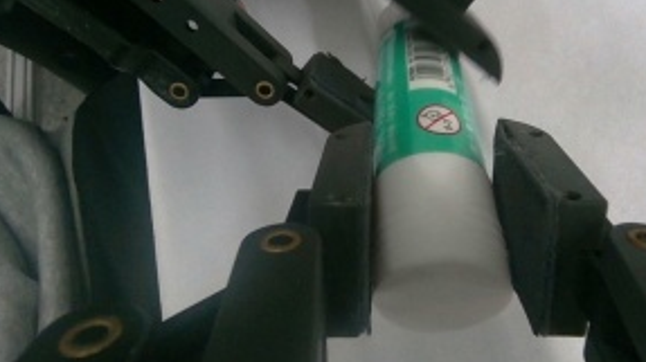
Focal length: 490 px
Q1. What does the glue stick measure across in cm?
A1. 1.9 centimeters

Q2. What is the depth value of the glue stick?
1) 7.3 centimeters 2) 15.5 centimeters
A2. 1

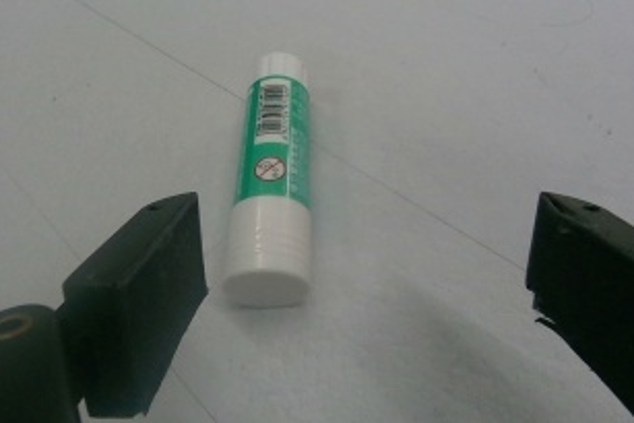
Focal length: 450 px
Q3. What is the depth value of the glue stick?
1) 12.7 centimeters 2) 7.9 centimeters 3) 4.9 centimeters
A3. 1

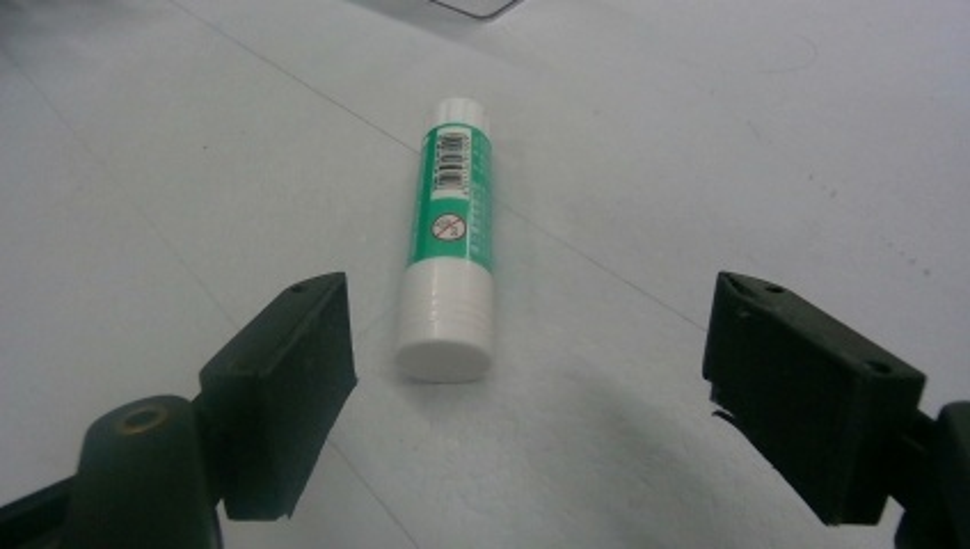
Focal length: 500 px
Q4. What is the depth value of the glue stick?
1) 105.1 centimeters 2) 52.2 centimeters 3) 26.0 centimeters 4) 12.9 centimeters
A4. 4

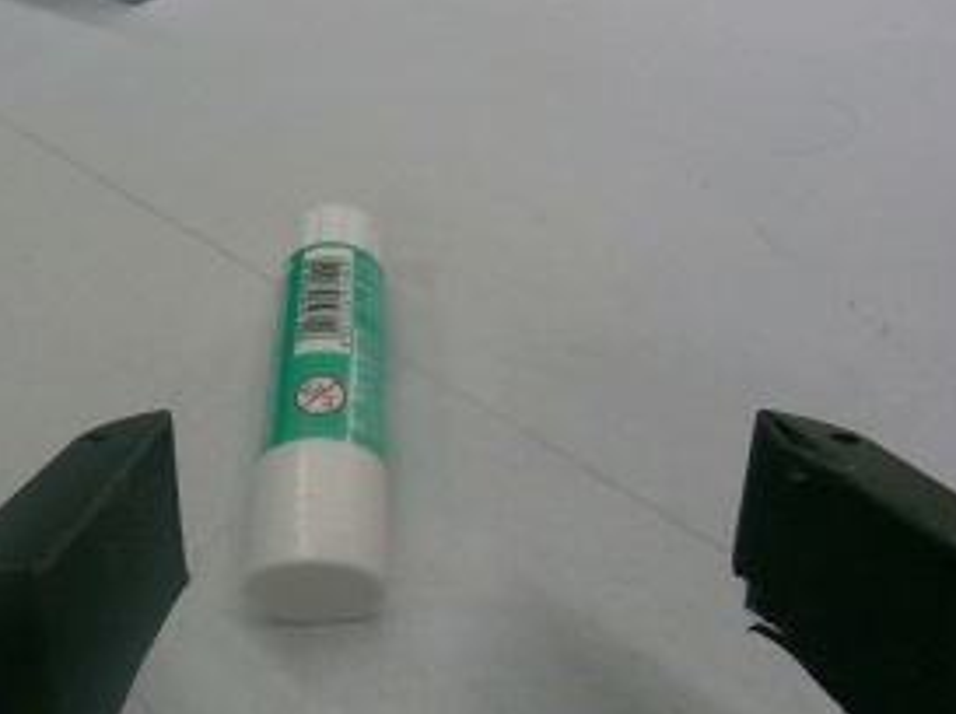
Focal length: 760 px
Q5. What is the depth value of the glue stick?
1) 3.3 centimeters 2) 12.9 centimeters 3) 6.5 centimeters
A5. 2

